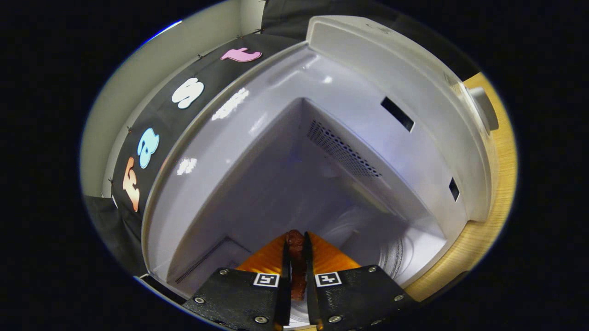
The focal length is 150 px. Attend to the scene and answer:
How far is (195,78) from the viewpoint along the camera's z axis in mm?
493

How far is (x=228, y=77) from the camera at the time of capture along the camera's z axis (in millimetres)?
492

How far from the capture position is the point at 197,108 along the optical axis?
1.543 feet

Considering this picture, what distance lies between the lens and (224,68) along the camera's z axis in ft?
1.641

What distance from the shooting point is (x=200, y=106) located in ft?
1.545

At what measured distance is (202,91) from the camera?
0.482 metres

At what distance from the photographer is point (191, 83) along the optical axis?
488mm

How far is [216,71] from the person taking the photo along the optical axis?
497 mm

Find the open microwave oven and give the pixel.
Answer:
(322,152)
